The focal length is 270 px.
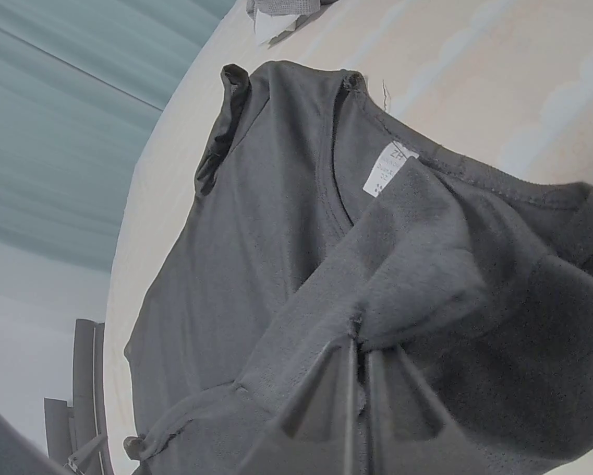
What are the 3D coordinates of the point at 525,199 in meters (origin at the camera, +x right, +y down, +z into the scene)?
(0.084, -0.012, 0.077)

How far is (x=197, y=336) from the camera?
0.869 feet

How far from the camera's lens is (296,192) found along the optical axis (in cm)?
17.8

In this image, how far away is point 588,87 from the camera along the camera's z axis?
59 mm

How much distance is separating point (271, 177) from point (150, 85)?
155.4 centimetres

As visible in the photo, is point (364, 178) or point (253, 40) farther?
point (253, 40)

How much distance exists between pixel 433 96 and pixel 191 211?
1.011ft

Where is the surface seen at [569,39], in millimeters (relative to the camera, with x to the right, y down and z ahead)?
(125, -90, 63)

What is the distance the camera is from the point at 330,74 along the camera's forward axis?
0.189 m

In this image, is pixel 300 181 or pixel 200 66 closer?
pixel 300 181

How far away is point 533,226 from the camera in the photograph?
7.4 centimetres

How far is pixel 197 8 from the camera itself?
3.481ft

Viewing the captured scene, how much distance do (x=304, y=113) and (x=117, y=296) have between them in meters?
0.889

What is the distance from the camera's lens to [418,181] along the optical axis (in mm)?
109

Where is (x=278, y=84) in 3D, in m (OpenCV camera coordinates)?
(-0.021, -0.142, 0.233)

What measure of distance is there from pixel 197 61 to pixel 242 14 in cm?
39.6

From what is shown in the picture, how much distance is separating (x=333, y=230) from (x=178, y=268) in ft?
0.852

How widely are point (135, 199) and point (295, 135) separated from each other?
945 mm

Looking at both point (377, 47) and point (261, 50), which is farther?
point (261, 50)

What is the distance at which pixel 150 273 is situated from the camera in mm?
486

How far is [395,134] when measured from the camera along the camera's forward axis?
13.4cm

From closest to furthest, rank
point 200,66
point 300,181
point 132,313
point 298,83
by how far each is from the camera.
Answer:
point 300,181 → point 298,83 → point 132,313 → point 200,66

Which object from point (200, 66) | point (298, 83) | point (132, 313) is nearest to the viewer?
point (298, 83)
